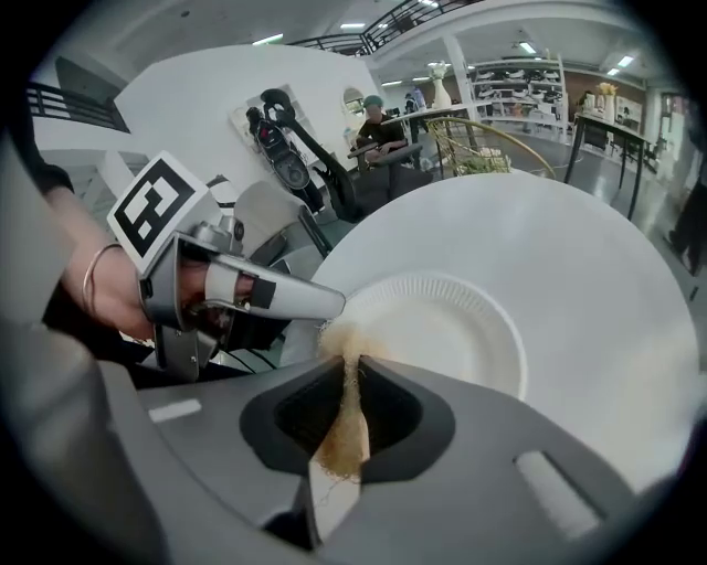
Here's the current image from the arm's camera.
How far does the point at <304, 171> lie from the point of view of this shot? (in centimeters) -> 164.0 cm
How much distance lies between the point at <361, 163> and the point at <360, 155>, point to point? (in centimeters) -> 6.8 cm
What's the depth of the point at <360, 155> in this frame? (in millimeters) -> 1055 mm
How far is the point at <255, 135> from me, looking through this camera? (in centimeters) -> 124.4 cm
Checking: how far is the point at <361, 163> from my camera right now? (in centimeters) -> 110.9 cm
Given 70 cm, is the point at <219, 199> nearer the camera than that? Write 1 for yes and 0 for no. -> 0
